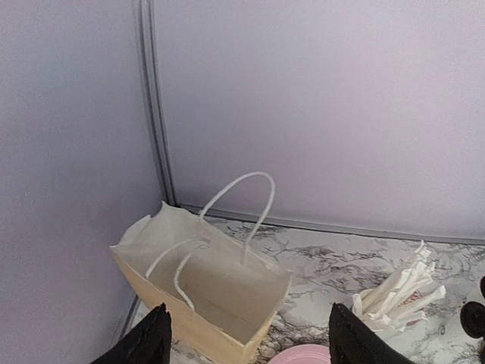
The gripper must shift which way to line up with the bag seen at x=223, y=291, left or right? Left, judging by the image.
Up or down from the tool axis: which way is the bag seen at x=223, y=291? Go down.
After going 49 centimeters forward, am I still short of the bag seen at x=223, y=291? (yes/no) no
